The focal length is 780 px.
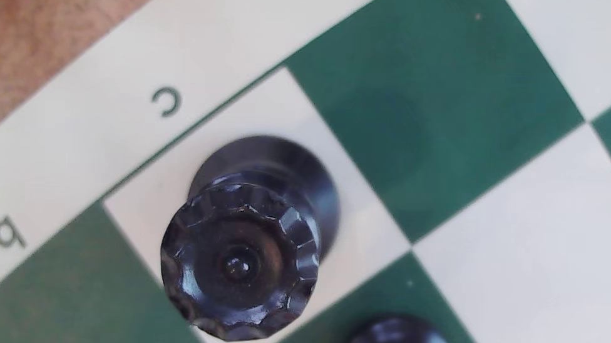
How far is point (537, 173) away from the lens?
122 millimetres

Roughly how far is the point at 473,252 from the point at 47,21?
0.081m

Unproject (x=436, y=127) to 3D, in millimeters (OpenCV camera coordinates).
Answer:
(21, -7, 121)

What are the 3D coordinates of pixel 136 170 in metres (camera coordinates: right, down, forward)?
(-0.027, -0.001, 0.122)

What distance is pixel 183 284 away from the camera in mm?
73

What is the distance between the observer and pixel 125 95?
4.77 inches

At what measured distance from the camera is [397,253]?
123 millimetres

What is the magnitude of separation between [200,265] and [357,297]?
54 mm

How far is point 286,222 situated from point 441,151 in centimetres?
5.4

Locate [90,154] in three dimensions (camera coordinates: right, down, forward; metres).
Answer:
(-0.035, -0.003, 0.122)

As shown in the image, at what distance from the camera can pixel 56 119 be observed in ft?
0.398

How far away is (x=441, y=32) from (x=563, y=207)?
1.38 inches

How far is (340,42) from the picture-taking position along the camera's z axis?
0.396 feet

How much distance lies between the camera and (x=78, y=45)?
0.121 metres

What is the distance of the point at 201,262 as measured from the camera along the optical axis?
2.88 inches

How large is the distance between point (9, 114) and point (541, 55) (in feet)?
0.293

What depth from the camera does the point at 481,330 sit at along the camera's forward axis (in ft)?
0.405

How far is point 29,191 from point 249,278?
6.4 cm
